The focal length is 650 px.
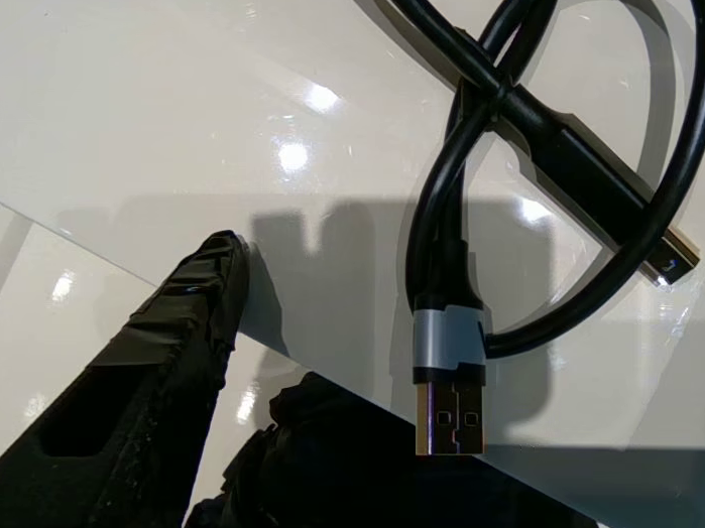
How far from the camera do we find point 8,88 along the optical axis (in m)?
0.13

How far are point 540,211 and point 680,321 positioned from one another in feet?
0.11

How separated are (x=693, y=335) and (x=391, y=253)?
0.189 ft

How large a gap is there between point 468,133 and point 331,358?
0.156 feet

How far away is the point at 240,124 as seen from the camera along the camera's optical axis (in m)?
0.12

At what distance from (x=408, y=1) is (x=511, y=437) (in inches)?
3.06

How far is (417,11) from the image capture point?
10.5 centimetres

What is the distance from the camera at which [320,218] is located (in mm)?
121

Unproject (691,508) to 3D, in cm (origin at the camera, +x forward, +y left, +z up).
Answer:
(11.2, -6.3, -4.6)

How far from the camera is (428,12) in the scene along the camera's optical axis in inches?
4.14

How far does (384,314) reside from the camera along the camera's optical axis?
120 mm

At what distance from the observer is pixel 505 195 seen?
0.382ft

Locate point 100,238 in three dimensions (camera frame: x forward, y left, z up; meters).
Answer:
(0.127, 0.046, 0.005)

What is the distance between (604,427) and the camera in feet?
0.37

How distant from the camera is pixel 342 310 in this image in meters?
0.12

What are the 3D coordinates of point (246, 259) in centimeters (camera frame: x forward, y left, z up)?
(12.2, 1.9, 0.1)

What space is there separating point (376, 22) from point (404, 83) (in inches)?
0.48

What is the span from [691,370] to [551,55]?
0.06 meters
